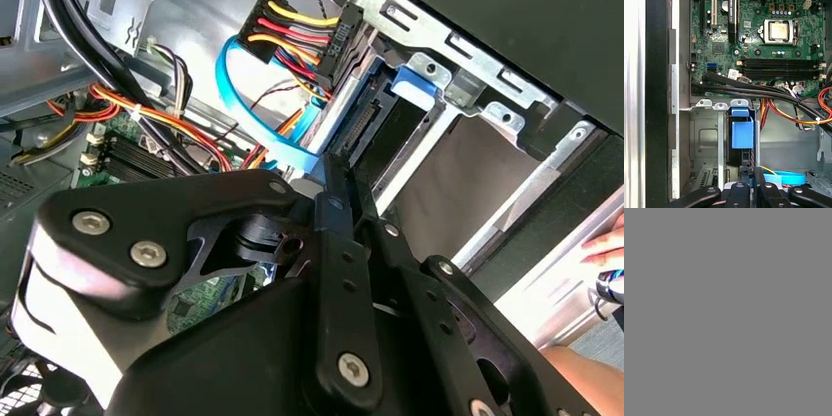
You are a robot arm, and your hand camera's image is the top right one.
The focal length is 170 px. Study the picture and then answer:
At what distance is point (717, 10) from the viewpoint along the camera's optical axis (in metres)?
0.309

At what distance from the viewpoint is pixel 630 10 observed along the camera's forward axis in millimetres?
327

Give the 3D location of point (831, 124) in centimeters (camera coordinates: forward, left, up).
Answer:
(22.4, -14.3, -2.8)

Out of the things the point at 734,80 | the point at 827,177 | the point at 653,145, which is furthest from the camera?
the point at 827,177

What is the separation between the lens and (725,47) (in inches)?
12.20

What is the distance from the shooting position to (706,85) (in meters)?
0.258

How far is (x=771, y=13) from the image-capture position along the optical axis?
12.11 inches

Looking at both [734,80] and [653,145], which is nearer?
[653,145]

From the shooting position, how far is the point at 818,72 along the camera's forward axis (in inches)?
11.60

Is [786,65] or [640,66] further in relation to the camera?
[640,66]

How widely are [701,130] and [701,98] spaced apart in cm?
6.0

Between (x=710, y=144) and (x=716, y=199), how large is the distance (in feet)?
0.735

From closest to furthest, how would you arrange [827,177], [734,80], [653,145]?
[653,145], [734,80], [827,177]

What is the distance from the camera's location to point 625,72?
0.326 metres

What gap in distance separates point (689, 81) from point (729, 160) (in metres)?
0.182

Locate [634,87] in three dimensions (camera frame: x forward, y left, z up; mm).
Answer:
(326, 171, 31)

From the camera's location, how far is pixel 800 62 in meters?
0.303

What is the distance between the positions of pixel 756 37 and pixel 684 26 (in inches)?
4.87

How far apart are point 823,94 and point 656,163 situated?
27.8 cm

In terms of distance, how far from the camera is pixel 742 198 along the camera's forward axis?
92 mm

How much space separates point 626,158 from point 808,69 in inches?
14.69

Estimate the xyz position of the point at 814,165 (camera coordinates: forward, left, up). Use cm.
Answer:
(32.2, -16.9, -12.1)

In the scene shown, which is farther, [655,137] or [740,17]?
[740,17]
